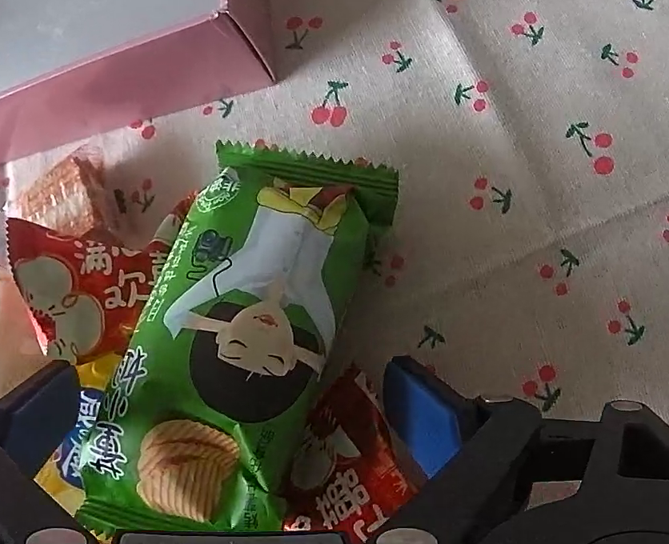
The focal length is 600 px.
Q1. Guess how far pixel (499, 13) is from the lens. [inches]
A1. 7.3 in

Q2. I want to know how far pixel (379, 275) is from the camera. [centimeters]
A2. 18.1 cm

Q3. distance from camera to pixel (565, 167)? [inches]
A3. 6.7 in

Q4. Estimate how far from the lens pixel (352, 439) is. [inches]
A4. 6.2 in

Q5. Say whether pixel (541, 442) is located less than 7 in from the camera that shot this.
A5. yes

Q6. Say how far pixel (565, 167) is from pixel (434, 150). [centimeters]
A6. 4.2 cm

